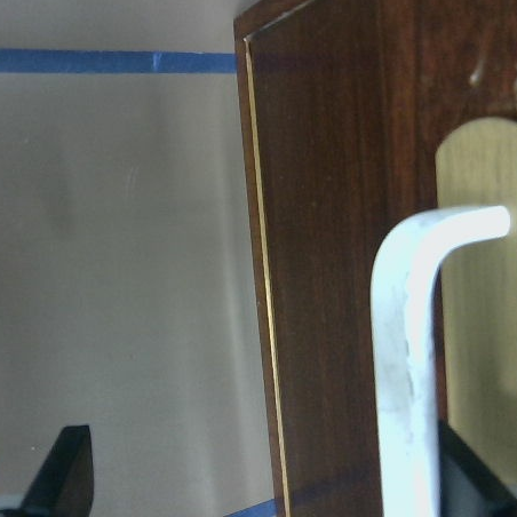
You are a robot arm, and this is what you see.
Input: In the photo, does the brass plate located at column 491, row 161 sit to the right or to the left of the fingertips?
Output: Right
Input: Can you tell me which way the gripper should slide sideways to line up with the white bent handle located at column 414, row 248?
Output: Right
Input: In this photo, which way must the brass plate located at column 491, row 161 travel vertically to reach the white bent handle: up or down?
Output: Down
